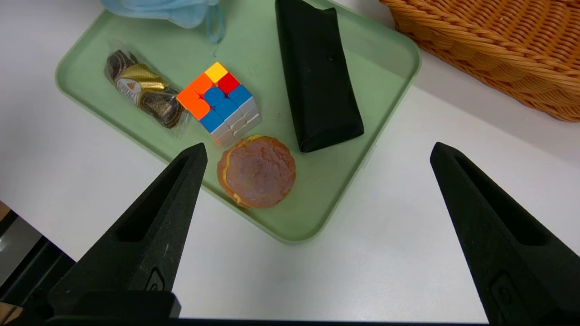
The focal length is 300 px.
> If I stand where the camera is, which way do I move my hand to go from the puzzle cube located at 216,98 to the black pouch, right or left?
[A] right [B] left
A
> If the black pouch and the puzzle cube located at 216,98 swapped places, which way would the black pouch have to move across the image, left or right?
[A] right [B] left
B
